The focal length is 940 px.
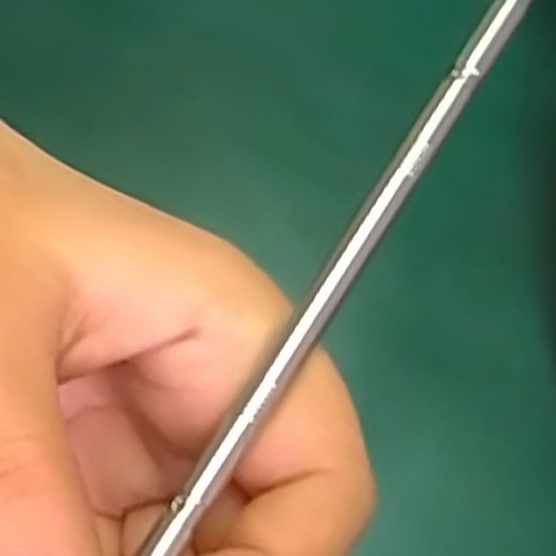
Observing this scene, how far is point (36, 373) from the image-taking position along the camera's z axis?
5.19 inches

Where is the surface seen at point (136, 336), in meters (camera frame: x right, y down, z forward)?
(-0.022, 0.009, 0.147)

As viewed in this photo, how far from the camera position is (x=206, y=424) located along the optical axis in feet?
0.488

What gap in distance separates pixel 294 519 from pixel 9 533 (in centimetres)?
4.1

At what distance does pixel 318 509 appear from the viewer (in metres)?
0.137

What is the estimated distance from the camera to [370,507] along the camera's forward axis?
0.144 metres

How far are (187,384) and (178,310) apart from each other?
0.012 metres

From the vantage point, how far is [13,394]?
0.414 feet

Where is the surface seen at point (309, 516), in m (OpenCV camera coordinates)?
(0.005, 0.035, 0.136)

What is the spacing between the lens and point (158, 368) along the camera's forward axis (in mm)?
152

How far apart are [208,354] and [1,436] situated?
37mm

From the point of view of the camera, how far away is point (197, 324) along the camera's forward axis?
0.486 feet

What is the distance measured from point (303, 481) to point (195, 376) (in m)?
0.024

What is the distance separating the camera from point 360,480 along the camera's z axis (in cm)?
14.2

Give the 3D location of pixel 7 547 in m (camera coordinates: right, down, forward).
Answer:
(-0.036, 0.036, 0.121)

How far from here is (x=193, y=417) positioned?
0.490ft
